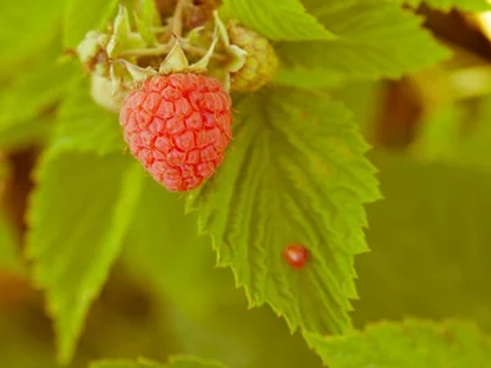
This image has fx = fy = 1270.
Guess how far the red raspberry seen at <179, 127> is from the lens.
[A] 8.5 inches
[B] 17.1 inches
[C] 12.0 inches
[A] 8.5 inches
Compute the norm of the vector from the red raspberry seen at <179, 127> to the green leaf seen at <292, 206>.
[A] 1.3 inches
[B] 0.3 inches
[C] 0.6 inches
[A] 1.3 inches
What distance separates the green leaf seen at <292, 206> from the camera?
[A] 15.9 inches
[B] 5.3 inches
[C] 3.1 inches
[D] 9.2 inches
[D] 9.2 inches
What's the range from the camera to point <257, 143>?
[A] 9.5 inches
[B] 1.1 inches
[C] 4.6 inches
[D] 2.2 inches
[A] 9.5 inches
